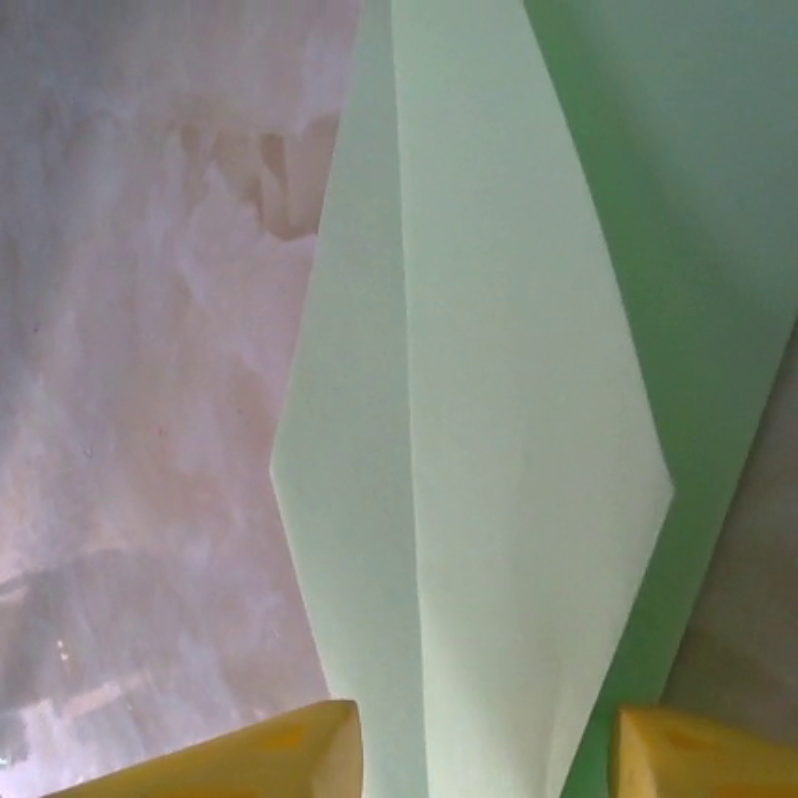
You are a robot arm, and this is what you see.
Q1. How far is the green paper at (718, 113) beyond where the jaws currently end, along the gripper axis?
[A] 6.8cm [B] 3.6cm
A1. B

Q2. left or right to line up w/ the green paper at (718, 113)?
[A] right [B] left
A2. A

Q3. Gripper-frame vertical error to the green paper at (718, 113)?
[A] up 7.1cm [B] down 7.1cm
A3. A

